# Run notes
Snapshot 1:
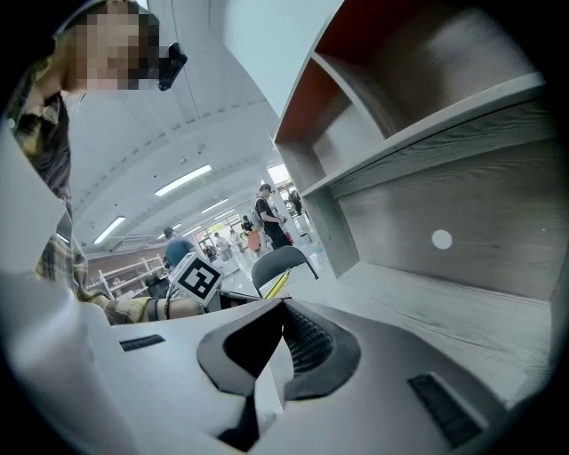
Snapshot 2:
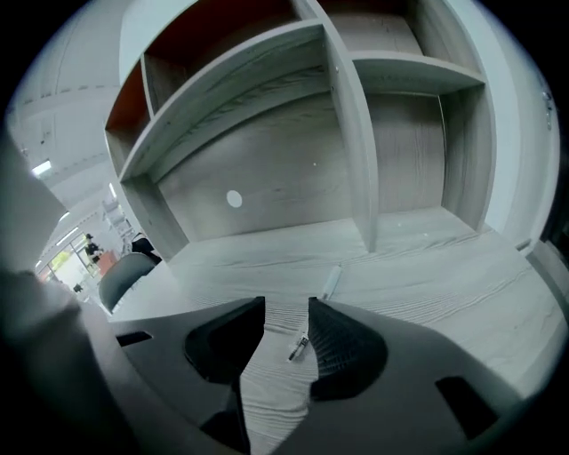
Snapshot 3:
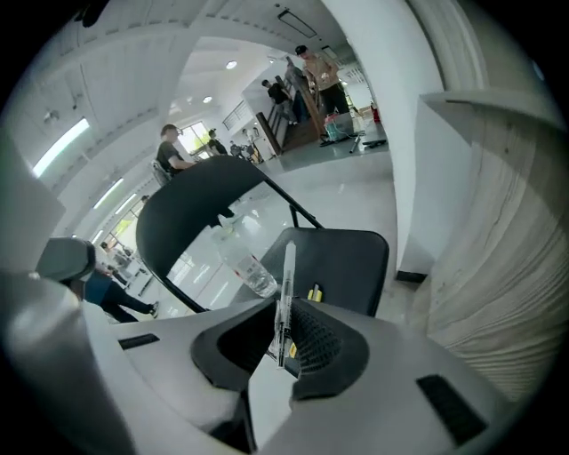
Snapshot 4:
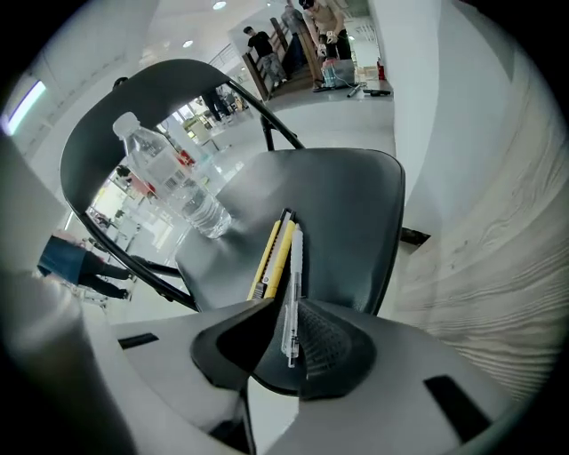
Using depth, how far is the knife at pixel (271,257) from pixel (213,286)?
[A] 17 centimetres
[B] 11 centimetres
[B]

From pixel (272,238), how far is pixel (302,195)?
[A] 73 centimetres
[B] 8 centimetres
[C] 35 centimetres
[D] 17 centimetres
[B]

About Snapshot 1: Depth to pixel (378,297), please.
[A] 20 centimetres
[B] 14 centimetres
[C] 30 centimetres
[C]

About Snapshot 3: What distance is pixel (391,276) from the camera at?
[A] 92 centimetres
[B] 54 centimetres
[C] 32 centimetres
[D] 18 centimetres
[B]

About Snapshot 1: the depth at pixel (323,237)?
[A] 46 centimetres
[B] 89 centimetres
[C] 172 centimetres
[A]

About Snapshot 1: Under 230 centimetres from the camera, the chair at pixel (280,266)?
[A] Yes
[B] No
[A]

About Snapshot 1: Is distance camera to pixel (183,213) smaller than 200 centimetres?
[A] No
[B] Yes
[A]

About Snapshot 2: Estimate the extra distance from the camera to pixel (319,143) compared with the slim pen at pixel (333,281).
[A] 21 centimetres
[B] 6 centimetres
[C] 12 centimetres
[B]

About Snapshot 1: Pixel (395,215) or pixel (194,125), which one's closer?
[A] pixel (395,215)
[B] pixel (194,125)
[A]

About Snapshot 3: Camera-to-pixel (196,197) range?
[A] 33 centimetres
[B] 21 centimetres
[A]

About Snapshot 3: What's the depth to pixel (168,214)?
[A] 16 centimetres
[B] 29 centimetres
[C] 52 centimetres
[B]

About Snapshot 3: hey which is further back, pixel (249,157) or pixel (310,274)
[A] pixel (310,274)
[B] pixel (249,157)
[B]

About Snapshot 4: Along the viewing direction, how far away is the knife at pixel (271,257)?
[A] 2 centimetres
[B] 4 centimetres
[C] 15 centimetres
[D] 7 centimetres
[C]

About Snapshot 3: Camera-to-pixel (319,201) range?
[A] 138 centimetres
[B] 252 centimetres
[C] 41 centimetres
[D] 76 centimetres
[A]

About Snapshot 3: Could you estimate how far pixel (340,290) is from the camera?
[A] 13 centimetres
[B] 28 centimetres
[B]

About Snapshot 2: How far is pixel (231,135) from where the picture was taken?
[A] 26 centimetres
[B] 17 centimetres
[A]

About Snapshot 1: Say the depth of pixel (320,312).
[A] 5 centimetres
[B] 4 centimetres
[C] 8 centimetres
[C]

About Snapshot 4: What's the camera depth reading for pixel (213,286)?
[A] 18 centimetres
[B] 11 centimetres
[A]

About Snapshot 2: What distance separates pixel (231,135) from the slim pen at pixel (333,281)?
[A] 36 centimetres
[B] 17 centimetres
[A]

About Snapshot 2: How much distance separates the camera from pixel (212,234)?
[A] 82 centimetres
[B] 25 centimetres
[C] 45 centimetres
[C]

